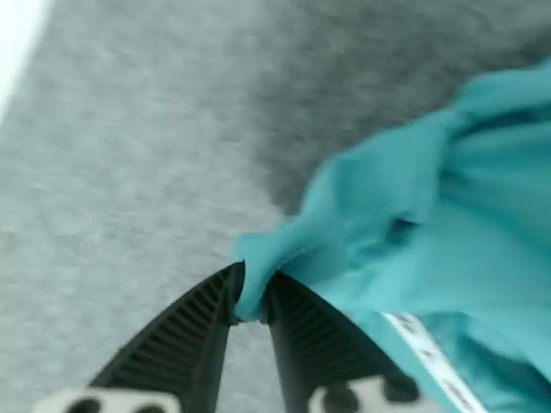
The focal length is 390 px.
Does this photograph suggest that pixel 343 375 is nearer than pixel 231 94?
Yes

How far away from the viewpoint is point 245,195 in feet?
0.601

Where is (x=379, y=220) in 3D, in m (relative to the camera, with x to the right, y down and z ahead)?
(0.040, 0.006, 0.140)

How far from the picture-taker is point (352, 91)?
0.530 ft

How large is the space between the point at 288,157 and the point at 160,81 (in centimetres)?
6.8

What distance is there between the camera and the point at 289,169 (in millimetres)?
176

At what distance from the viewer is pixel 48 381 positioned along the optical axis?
243 mm

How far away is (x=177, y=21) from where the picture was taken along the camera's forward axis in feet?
0.560

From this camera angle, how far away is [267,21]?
0.161 m

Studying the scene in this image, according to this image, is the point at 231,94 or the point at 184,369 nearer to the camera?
the point at 184,369

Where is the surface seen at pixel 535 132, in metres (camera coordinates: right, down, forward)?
(0.086, -0.023, 0.127)

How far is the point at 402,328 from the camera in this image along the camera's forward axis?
154 mm

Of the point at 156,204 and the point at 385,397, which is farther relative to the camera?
the point at 156,204

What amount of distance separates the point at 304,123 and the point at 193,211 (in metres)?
0.069

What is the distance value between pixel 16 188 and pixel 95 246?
0.173 ft

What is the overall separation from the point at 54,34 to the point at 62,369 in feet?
0.622

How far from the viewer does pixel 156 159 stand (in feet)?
0.619
